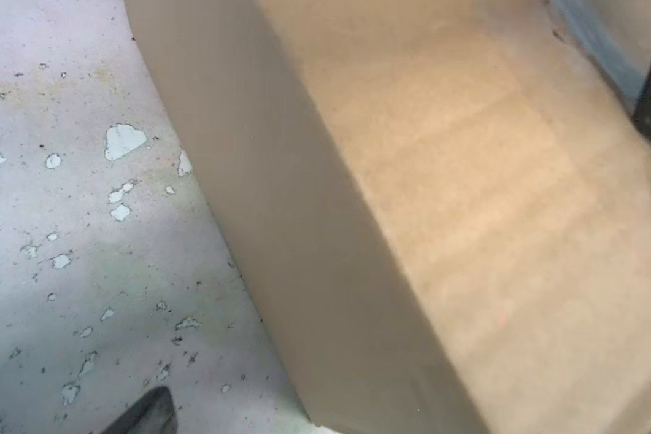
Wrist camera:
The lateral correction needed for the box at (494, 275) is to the right.
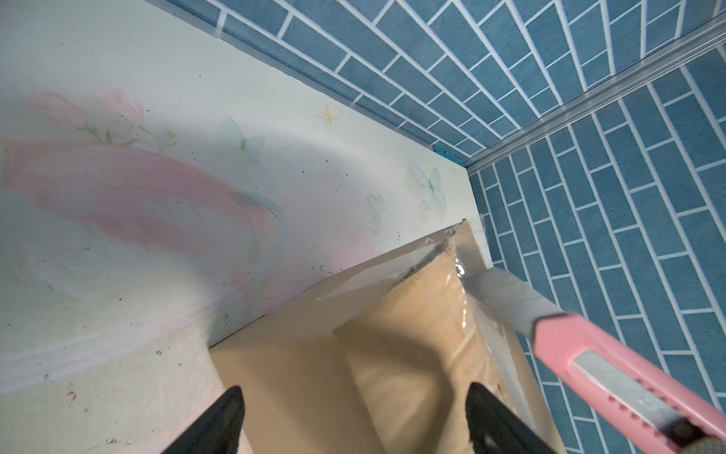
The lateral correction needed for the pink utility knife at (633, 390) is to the right.
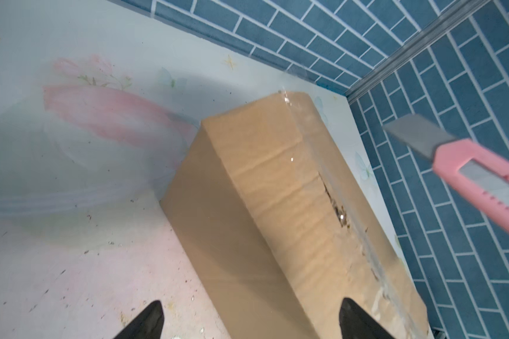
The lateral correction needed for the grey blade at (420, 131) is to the right.
